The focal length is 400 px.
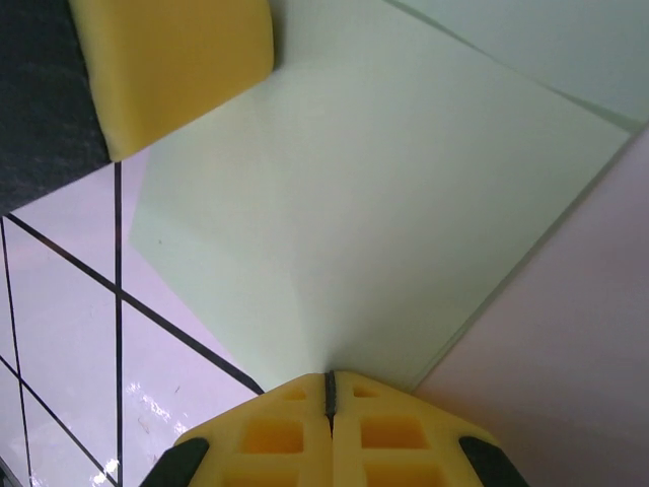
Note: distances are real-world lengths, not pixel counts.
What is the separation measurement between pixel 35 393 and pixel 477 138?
24.1cm

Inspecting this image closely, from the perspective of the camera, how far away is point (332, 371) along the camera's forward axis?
8.7 centimetres

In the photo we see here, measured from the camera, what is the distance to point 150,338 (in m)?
0.127

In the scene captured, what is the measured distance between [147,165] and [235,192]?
3.3cm

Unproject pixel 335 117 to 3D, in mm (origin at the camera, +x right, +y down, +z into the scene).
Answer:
(2, -24, 73)

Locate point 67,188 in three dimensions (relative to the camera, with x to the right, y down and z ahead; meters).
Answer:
(-0.088, -0.020, 0.136)

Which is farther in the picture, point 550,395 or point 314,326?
point 314,326

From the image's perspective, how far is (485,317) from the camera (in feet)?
0.216

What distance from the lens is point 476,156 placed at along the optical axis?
0.061 meters

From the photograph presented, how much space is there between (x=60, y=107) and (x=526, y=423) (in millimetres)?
86

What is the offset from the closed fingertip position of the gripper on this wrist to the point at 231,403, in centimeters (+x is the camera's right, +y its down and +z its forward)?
(-2.8, 0.9, 1.8)

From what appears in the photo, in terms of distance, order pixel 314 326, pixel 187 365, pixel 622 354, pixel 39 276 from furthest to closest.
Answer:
pixel 39 276 → pixel 187 365 → pixel 314 326 → pixel 622 354

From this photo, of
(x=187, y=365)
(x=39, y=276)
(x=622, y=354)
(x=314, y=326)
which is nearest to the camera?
(x=622, y=354)

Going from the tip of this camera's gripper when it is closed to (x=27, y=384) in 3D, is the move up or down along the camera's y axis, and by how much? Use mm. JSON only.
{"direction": "down", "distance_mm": 37}

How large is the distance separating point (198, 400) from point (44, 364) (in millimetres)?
116

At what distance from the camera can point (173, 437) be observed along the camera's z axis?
13.4 cm

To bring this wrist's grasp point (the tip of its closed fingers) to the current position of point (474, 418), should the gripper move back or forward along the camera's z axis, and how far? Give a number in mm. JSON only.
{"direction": "back", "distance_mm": 22}

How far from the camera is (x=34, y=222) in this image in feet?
0.515

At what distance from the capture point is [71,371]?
0.558ft

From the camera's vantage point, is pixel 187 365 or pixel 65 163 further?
pixel 187 365

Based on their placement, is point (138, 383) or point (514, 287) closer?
point (514, 287)

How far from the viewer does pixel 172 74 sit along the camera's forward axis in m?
0.062

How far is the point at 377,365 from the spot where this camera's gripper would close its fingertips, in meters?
0.019

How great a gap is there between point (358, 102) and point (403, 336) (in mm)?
43

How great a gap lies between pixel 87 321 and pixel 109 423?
0.045m

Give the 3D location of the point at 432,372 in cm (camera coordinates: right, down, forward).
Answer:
(2.0, 2.3, 7.4)

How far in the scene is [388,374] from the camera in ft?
0.260
